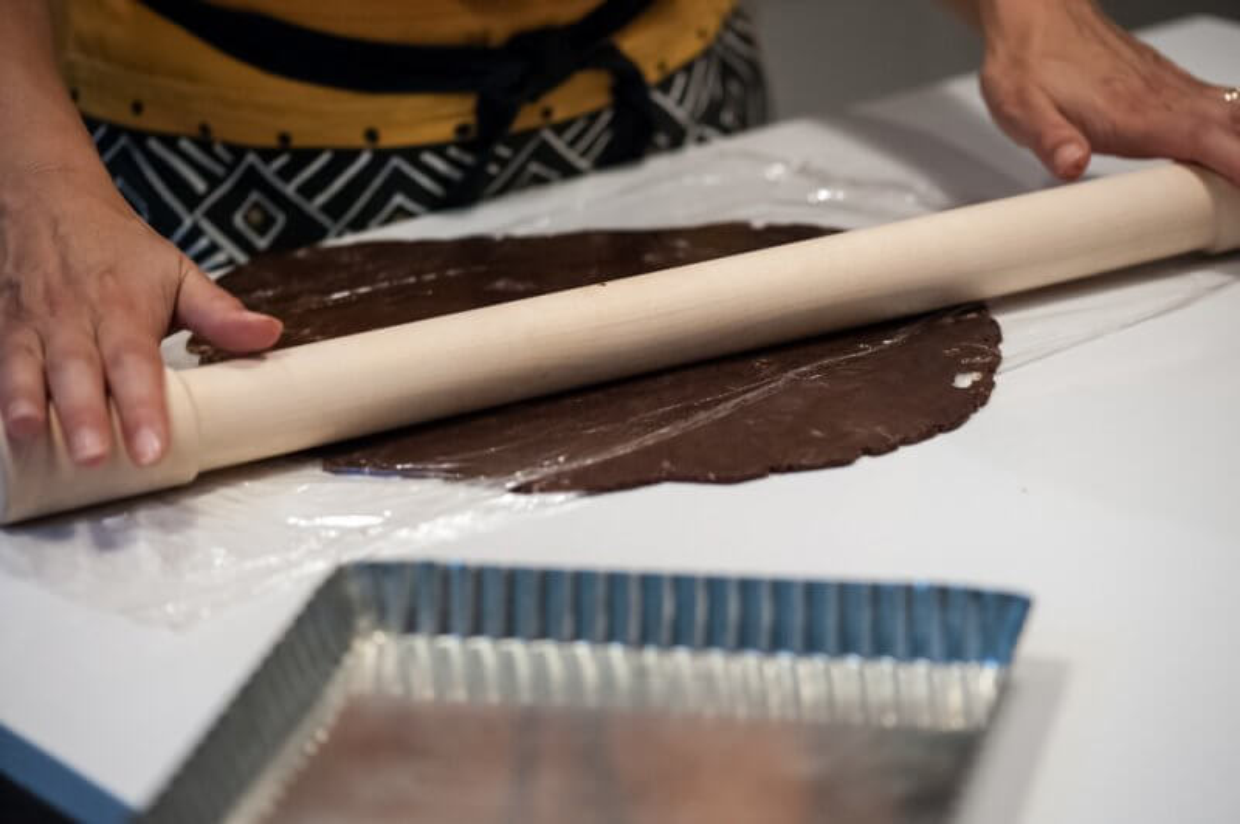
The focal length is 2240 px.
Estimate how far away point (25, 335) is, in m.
1.000
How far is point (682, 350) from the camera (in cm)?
109.4
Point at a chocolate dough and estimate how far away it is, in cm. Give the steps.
Position in the image: (644, 409)
Opposite edges: (191, 347), (978, 403)
Apparent span = √((978 - 191)² + (403 - 347)²) = 789 px
True span ≈ 38.0 cm
Depth = focal length × true span / apparent span = 2240 × 38.0 / 789 = 107.9 cm
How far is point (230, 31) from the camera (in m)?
1.267
